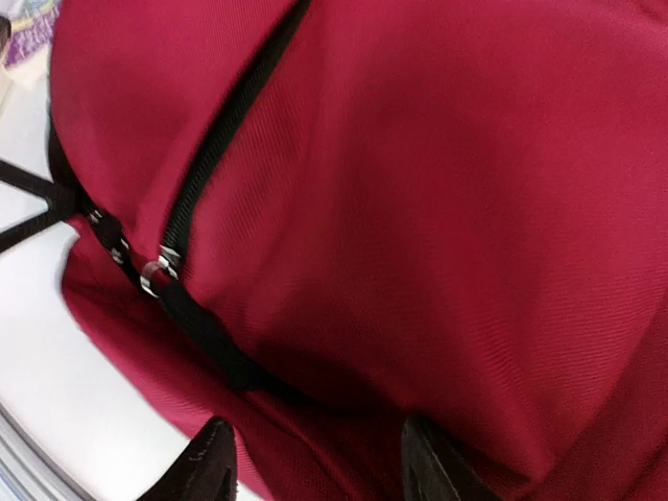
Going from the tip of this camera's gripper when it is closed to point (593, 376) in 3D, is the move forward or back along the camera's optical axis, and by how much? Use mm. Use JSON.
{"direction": "back", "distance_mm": 22}

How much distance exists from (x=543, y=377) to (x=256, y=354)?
9.5cm

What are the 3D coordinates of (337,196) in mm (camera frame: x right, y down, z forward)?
(3, -16, 108)

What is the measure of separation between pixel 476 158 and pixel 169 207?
110mm

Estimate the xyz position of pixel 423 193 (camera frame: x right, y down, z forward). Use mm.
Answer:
(27, -16, 98)

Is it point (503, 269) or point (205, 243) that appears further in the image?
point (205, 243)

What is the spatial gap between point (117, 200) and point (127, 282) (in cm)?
4.4

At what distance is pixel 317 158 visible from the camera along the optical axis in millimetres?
111

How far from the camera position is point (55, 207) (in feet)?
0.509

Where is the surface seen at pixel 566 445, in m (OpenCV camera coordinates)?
(0.067, 0.054, 0.075)

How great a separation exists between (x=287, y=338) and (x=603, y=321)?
0.319 ft

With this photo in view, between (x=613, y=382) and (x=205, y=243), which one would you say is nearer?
(x=613, y=382)

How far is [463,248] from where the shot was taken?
3.66 inches

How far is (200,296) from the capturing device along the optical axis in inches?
5.17

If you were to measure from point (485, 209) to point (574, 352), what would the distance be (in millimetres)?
46

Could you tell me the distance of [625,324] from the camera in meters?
0.069

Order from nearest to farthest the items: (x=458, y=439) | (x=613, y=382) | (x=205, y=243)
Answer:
(x=613, y=382) → (x=458, y=439) → (x=205, y=243)

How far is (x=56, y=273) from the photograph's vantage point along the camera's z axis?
199mm

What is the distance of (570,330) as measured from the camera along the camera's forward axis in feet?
0.250

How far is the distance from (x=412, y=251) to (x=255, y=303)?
58 mm

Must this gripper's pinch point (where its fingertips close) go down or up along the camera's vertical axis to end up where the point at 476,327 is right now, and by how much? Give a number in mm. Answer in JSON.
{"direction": "up", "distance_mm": 31}

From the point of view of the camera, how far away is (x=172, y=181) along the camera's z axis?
0.129m

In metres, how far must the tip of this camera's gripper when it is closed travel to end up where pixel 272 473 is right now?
0.026

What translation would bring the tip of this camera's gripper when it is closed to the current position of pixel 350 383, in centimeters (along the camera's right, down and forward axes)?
(0.5, -0.9, 1.6)

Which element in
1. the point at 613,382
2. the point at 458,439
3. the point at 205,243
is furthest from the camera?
the point at 205,243

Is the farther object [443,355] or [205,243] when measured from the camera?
[205,243]

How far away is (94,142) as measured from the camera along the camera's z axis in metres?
0.173
